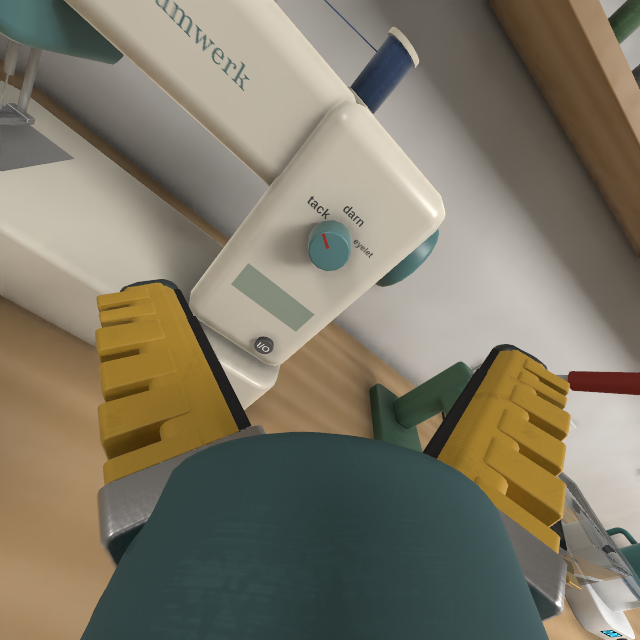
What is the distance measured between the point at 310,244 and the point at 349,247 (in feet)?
0.087

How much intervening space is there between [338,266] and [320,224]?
0.032 meters

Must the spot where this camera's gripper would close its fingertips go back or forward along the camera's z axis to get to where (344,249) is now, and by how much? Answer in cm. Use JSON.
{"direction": "forward", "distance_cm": 8.8}

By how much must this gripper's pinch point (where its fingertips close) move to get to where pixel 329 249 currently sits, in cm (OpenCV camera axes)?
(0.2, -5.8, 8.9)

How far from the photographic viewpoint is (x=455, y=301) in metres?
0.615

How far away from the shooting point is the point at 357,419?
492mm

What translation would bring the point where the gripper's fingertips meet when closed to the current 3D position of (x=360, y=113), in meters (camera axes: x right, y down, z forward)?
(0.020, -0.136, 0.068)

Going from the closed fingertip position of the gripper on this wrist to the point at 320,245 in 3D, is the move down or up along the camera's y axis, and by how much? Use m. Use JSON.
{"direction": "up", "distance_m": 0.060}

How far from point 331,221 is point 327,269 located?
3.4 cm

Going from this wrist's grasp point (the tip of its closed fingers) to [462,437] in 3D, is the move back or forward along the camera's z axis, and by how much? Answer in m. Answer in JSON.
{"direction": "back", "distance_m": 0.046}

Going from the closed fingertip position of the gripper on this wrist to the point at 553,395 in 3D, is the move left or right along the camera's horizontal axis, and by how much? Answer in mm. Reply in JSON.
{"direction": "right", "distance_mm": 64}

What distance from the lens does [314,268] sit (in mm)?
239

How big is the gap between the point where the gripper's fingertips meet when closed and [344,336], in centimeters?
53.0

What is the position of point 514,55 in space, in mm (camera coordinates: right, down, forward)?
(258, -351, 402)

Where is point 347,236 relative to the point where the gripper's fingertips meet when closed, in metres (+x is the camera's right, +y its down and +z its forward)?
(0.014, -0.067, 0.091)

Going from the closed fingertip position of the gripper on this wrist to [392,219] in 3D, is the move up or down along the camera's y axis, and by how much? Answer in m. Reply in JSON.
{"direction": "up", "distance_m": 0.081}

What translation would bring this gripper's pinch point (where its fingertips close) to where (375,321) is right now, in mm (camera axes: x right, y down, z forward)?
(115, -6, 536)

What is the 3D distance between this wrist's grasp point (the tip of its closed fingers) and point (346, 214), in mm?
129

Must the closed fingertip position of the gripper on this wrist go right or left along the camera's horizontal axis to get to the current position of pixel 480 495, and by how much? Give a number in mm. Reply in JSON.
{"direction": "right", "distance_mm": 20}

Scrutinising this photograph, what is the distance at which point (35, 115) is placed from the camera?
1.002 ft
